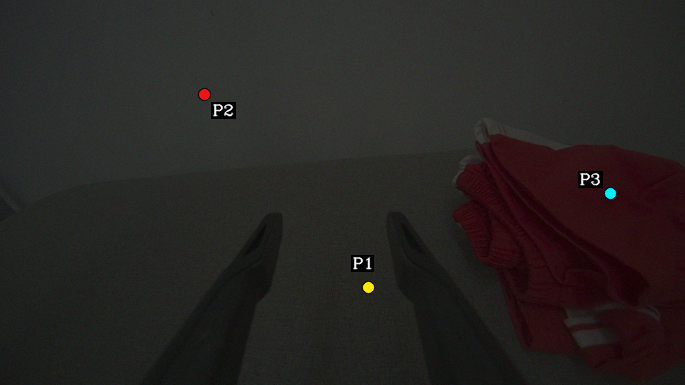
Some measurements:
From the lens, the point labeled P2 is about 534 millimetres away.
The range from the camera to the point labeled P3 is 171 millimetres.
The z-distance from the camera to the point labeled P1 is 199 millimetres.
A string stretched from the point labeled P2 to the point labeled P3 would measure 619 millimetres.
